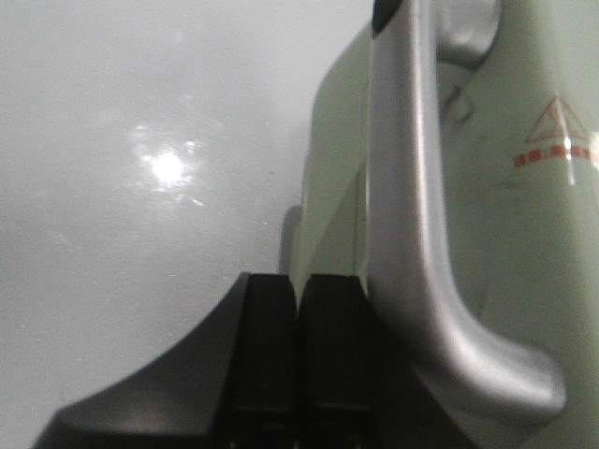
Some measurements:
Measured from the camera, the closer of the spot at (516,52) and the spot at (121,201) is the spot at (516,52).
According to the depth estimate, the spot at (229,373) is 0.074 metres from the camera.
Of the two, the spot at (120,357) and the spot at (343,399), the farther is the spot at (120,357).
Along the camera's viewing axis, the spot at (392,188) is 0.108 metres out.
